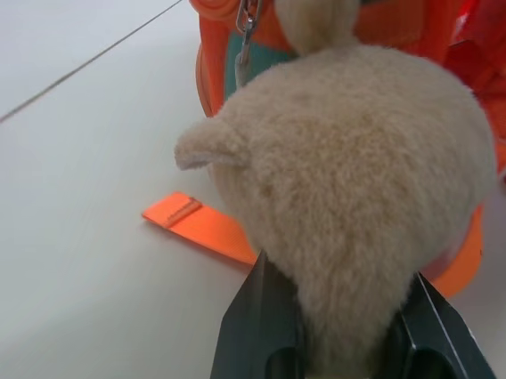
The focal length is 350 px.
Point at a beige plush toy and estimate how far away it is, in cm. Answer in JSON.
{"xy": [346, 204], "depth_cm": 6.0}
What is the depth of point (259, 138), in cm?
6.6
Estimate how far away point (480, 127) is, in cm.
7.2
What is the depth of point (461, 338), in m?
0.057
